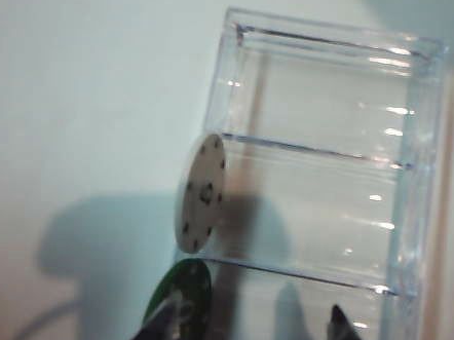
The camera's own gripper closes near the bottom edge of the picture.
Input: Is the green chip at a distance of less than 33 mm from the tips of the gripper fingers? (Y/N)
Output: N
